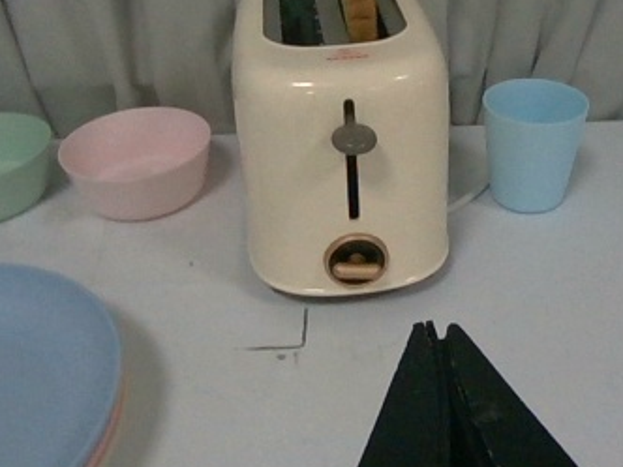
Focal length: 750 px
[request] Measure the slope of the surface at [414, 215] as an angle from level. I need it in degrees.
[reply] 86
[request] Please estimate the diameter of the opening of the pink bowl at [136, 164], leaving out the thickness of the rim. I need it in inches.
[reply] 4.4
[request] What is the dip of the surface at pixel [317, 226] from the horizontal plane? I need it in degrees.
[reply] 86
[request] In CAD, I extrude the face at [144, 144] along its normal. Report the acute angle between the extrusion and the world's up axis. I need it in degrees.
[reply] 57
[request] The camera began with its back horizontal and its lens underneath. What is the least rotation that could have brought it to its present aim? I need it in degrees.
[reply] 54
